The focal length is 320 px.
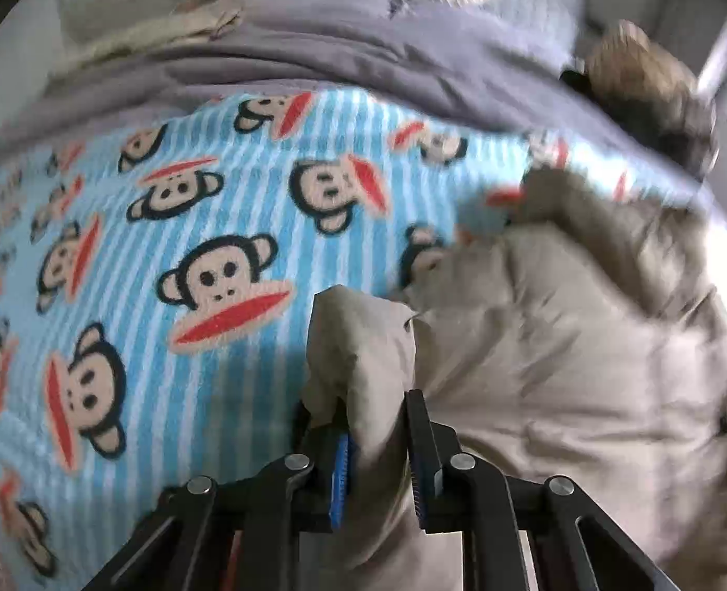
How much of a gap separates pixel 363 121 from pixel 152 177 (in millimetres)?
194

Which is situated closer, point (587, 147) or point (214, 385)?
point (214, 385)

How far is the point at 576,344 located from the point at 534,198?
0.396ft

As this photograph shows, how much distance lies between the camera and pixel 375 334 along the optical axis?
0.369 feet

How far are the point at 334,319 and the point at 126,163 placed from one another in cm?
28.5

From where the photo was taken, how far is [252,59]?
12.99 inches

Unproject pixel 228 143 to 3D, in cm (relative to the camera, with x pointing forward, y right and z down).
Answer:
(24.2, -11.9, -13.4)

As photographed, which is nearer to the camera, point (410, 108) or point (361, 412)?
point (361, 412)

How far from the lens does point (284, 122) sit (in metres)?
0.254

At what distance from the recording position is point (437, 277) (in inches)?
6.55

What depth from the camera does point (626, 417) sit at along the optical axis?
0.117 meters

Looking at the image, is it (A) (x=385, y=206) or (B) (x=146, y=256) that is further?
(A) (x=385, y=206)

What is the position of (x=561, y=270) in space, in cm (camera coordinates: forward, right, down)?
(15.7, 11.1, -1.6)

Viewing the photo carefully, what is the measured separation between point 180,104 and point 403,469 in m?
0.440

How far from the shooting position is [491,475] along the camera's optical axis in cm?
6.3

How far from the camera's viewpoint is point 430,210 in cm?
22.8

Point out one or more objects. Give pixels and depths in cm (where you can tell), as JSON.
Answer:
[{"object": "blue striped monkey-print blanket", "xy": [179, 252], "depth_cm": 18.3}, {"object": "fur-trimmed hood", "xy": [648, 90]}, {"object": "coat", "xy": [561, 347], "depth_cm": 12.6}, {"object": "grey-purple sheet", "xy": [326, 53], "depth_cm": 33.9}]

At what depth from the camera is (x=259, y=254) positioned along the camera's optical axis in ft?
0.631
